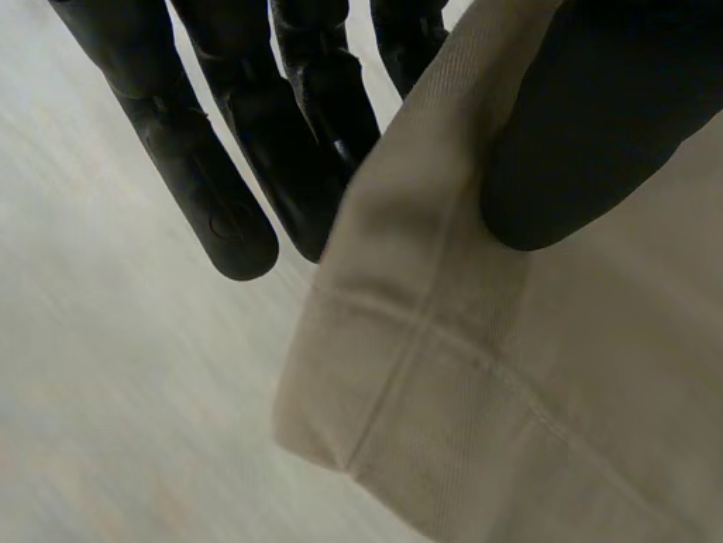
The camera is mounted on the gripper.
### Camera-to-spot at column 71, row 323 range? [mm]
about 622 mm

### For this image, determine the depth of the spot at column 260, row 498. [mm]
about 588 mm

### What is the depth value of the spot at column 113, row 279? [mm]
about 643 mm

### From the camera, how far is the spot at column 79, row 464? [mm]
about 577 mm

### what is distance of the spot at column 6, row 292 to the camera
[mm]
about 624 mm

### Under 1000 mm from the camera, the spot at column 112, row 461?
yes

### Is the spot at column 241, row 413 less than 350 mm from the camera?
no

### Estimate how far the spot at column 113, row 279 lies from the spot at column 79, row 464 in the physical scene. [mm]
about 199 mm

